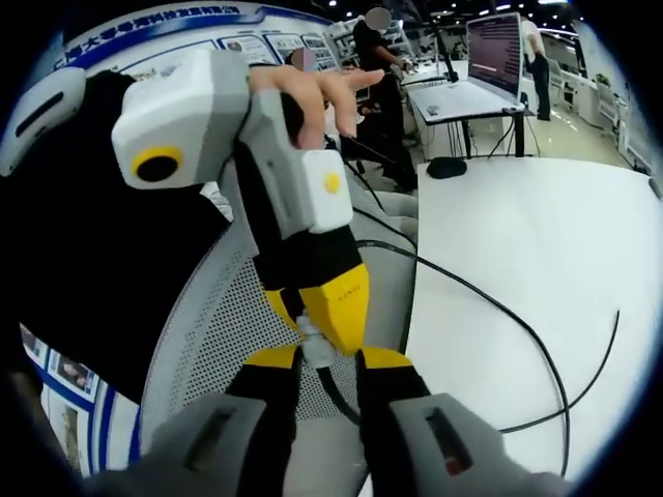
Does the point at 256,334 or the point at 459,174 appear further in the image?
the point at 459,174

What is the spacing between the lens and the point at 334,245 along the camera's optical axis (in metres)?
0.088

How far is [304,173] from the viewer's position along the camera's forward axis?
7.3cm

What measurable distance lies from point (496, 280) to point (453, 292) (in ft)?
0.239

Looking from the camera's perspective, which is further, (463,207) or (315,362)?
(463,207)

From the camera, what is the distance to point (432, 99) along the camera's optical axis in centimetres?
42.7

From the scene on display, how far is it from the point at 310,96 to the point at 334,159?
37mm

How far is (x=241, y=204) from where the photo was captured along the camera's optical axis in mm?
117

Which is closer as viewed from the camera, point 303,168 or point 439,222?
point 303,168

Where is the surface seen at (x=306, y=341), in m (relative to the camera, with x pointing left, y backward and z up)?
(0.013, -0.108, -0.048)

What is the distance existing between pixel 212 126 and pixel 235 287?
0.154 metres

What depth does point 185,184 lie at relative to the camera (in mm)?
103

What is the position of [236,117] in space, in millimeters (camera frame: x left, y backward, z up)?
(40, -74, 57)

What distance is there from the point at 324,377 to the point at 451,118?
48.8cm

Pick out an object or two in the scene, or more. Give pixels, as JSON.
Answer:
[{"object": "cable", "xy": [334, 395]}]

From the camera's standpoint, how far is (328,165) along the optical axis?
0.254 ft

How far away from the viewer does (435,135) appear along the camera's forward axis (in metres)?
1.347

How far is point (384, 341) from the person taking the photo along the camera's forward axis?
27.2 cm
